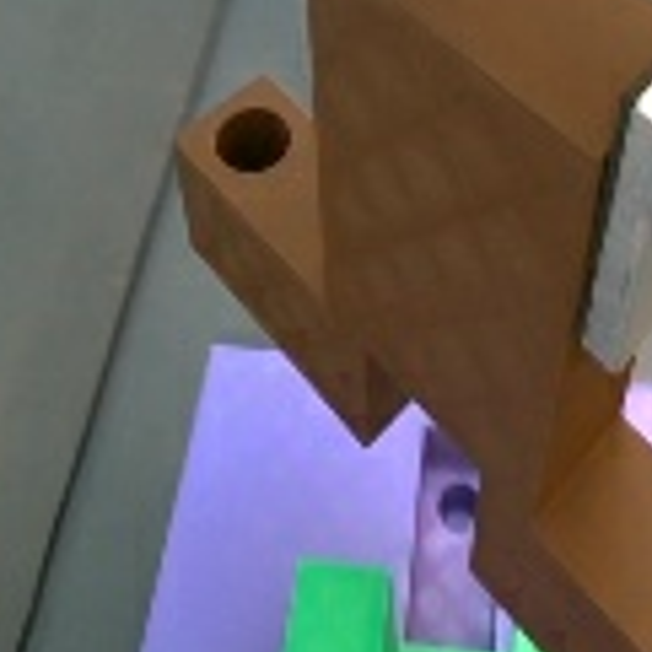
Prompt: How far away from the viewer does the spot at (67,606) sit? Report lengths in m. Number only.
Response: 0.395

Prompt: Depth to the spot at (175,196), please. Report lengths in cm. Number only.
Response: 51.3

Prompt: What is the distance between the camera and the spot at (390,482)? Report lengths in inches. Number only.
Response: 13.5

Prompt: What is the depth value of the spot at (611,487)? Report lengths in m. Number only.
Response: 0.173

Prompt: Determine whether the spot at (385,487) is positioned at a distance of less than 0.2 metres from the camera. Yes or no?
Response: no

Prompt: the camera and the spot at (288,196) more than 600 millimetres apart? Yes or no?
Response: no

